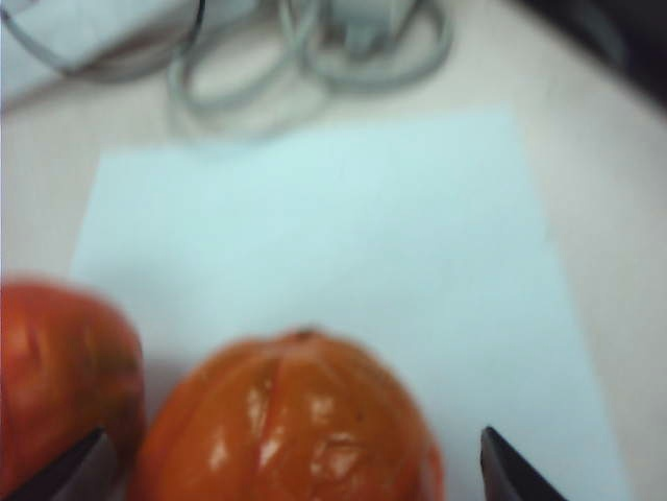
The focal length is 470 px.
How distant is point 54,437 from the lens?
12.0 cm

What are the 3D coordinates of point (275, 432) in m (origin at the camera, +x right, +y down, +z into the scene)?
(-0.012, 0.036, 0.092)

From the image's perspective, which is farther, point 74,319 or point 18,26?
point 18,26

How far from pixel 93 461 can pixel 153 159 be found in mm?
189

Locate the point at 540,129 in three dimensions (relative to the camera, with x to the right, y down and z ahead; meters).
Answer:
(0.096, -0.057, 0.228)

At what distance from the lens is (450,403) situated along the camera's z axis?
16.8 cm

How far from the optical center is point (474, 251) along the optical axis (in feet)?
0.650

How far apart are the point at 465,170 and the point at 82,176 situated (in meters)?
0.190

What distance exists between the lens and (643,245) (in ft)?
0.630

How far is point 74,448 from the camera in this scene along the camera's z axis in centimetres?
8.6

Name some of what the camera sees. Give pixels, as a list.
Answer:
- cable coil (314, 53)

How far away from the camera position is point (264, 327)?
190 millimetres

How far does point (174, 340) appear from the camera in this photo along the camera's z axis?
7.52 inches

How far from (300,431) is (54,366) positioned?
0.237 feet

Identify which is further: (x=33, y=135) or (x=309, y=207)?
(x=33, y=135)

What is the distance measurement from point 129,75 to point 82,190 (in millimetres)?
83

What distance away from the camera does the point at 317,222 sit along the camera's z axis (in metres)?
0.213

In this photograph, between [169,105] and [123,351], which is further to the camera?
[169,105]
